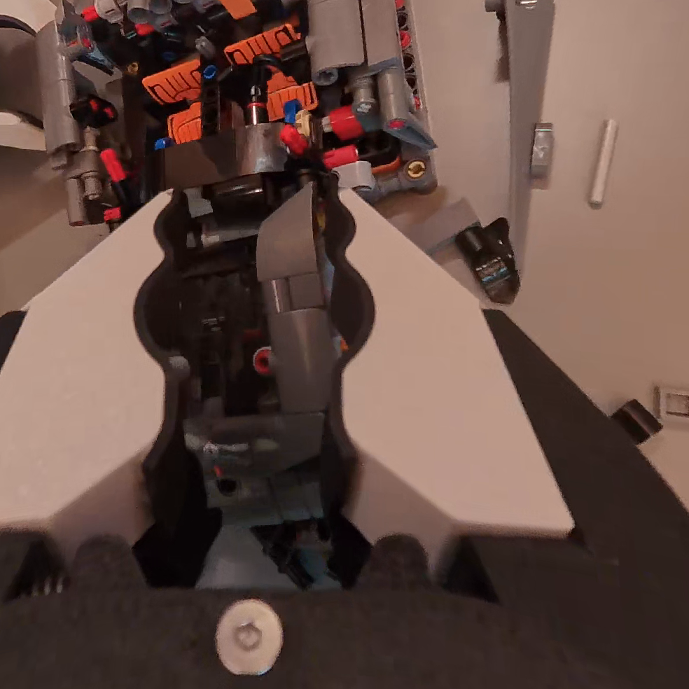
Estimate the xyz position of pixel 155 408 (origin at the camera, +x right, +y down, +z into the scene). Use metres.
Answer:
(-0.026, 0.008, 0.075)

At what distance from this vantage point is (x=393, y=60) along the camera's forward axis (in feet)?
0.48

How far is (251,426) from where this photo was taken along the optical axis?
0.14 metres

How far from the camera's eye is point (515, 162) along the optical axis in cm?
15.7

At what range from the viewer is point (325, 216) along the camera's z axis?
14.5 centimetres

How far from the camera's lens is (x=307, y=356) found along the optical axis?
0.450 ft

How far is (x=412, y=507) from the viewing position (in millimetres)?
72

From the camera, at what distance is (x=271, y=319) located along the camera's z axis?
13.8 centimetres

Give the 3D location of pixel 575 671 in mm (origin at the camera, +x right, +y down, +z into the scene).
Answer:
(18, 26, 57)

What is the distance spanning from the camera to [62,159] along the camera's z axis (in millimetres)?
174

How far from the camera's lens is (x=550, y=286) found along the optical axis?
0.535 feet
